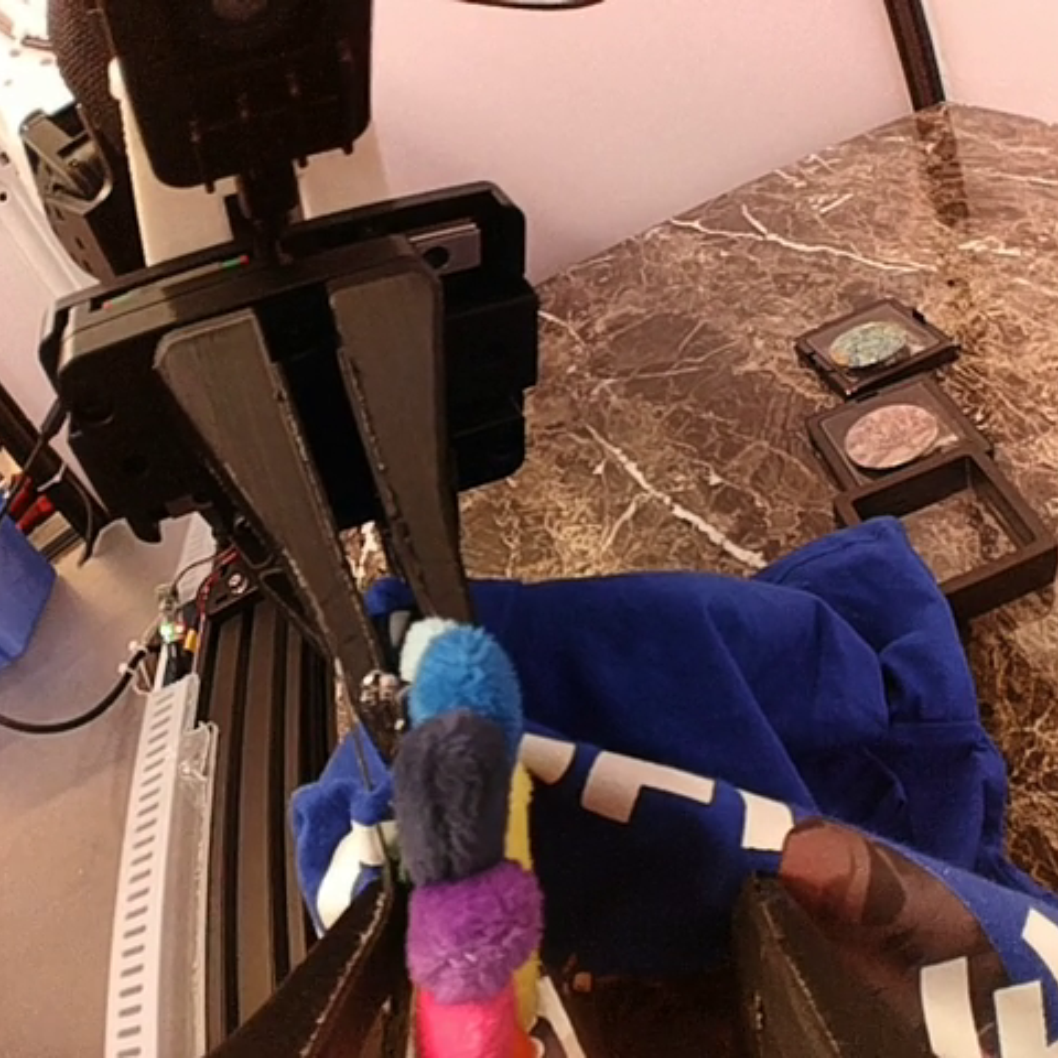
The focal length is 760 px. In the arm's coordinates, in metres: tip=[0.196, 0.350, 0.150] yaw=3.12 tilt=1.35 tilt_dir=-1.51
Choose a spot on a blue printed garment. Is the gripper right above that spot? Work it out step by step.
Blue printed garment: at (708, 710)
Where the gripper would land: (575, 911)
Error right in the picture: about 0.016 m
Error up in the picture: about 0.058 m
Picture right, in the arm's axes = (cos(yaw), sin(yaw)) = (cos(3.12), sin(3.12)) = (-1.000, 0.022)
Picture up, in the arm's axes = (-sin(yaw), cos(yaw)) = (-0.022, -1.000)
Move = error right * picture right + error up * picture up = 0.016 * (-1.000, 0.022) + 0.058 * (-0.022, -1.000) = (-0.017, -0.058) m
New position = tip + move = (0.196, 0.350) + (-0.017, -0.058) = (0.179, 0.292) m
Length of the move = sqrt((-0.017)^2 + (-0.058)^2) = 0.060 m
Lined up (within 0.02 m)? 0.060 >= 0.02, so no
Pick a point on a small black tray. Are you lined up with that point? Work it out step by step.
Small black tray: at (933, 351)
Where the gripper would land: (575, 911)
Error right in the picture: about 0.155 m
Error up in the picture: about 0.292 m
Picture right, in the arm's axes = (cos(yaw), sin(yaw)) = (cos(3.12), sin(3.12)) = (-1.000, 0.022)
Picture up, in the arm's axes = (-sin(yaw), cos(yaw)) = (-0.022, -1.000)
Move = error right * picture right + error up * picture up = 0.155 * (-1.000, 0.022) + 0.292 * (-0.022, -1.000) = (-0.161, -0.289) m
New position = tip + move = (0.196, 0.350) + (-0.161, -0.289) = (0.035, 0.061) m
Length of the move = sqrt((-0.161)^2 + (-0.289)^2) = 0.331 m
Lined up (within 0.02 m)? 0.331 >= 0.02, so no
